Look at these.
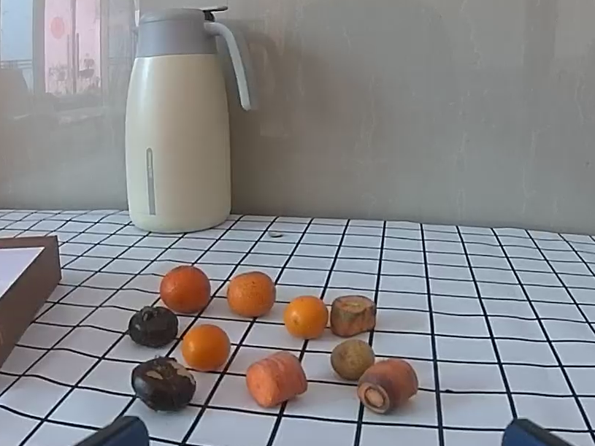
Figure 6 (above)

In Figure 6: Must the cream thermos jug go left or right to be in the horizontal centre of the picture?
right
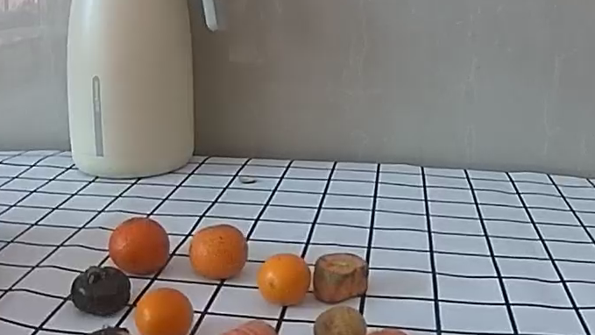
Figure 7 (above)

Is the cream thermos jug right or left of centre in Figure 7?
left
